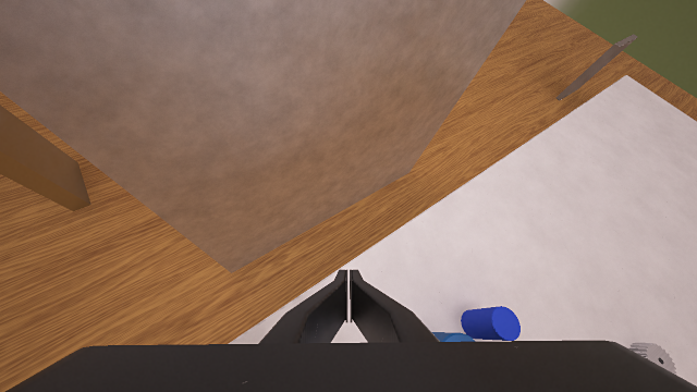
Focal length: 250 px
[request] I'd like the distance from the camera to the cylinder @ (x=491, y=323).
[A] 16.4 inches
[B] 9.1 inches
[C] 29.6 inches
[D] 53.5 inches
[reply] B
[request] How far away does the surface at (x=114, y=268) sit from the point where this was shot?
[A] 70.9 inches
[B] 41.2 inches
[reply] B
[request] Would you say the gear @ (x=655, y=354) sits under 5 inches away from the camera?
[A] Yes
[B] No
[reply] B
